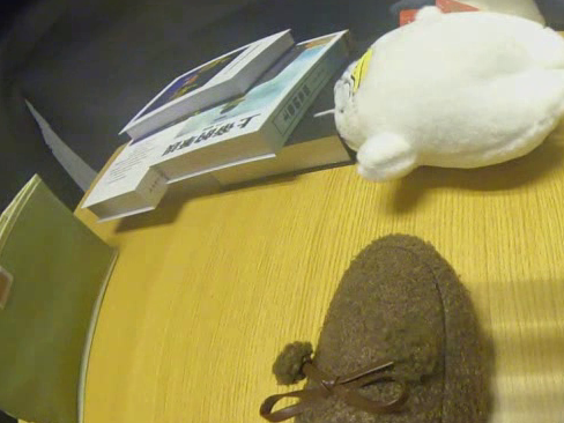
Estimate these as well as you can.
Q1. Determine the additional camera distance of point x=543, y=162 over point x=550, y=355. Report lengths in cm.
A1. 9.0 cm

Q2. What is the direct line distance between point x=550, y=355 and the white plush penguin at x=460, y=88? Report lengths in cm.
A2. 19.4 cm

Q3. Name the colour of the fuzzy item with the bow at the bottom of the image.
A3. Brown

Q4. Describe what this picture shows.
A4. A wooden surface holds a stack of books, a white stuffed toy, a fuzzy brown item with a bow and pom-pom, and a green panel-like object at the left edge.

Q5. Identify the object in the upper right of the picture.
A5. It is a plush toy animal.

